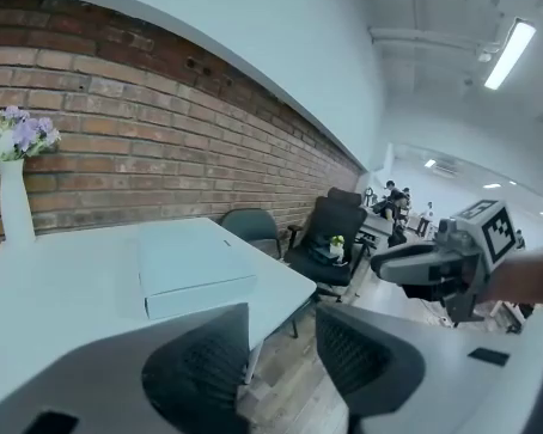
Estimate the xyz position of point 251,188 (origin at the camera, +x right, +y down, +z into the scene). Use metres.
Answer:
(-0.116, -0.168, 1.051)

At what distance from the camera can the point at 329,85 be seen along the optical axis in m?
1.05

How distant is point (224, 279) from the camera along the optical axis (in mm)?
374

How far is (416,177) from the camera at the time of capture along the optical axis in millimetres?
4149

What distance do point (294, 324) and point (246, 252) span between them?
0.87m

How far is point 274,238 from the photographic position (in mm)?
1158

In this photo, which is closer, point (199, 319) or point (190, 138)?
point (199, 319)

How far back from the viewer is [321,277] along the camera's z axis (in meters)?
1.20

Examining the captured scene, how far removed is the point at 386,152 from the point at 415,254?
335.8 cm

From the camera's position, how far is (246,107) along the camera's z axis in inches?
32.24

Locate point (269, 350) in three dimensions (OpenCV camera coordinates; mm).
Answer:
(-22, 853, 1007)

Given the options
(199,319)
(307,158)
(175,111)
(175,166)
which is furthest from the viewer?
(307,158)

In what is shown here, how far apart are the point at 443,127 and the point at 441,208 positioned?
9.131 ft

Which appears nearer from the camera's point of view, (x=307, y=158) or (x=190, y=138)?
(x=190, y=138)

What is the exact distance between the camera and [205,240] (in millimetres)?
520

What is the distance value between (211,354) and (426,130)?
3728 mm

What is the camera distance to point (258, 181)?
1.08 m

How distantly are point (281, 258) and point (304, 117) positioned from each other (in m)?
1.04

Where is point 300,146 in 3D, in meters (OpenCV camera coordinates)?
(0.217, -0.533, 1.295)

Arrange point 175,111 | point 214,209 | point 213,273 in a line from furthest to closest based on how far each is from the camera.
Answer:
1. point 214,209
2. point 175,111
3. point 213,273

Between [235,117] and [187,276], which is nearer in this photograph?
[187,276]

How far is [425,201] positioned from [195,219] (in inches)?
221.05

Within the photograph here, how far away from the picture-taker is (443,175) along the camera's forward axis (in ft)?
12.02
